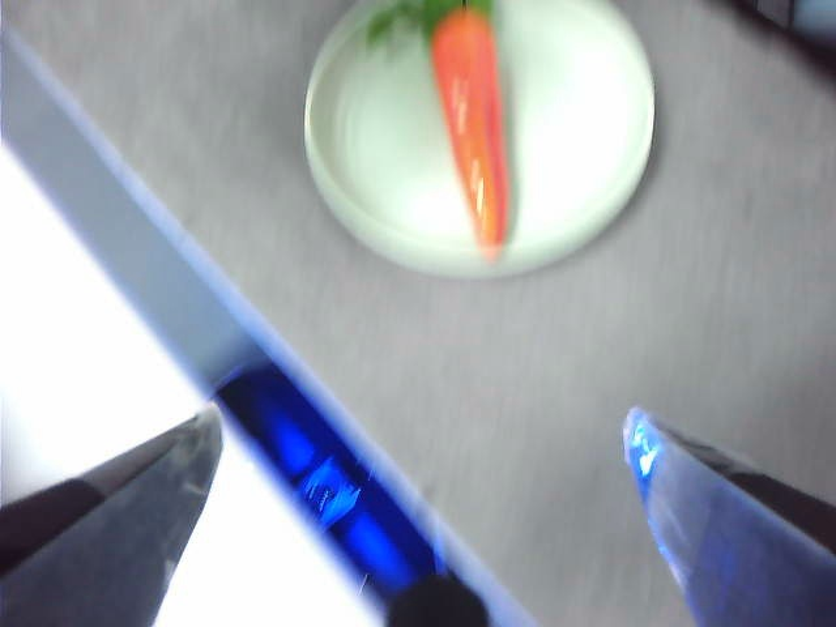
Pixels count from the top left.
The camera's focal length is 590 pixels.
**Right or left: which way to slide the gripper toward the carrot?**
Right

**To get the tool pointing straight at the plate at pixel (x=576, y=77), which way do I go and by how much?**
0.092 meters right, 0.075 meters up

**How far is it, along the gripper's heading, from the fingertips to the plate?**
~0.275 meters

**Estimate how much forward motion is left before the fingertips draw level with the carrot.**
~0.264 meters

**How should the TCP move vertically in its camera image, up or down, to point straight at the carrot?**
Up

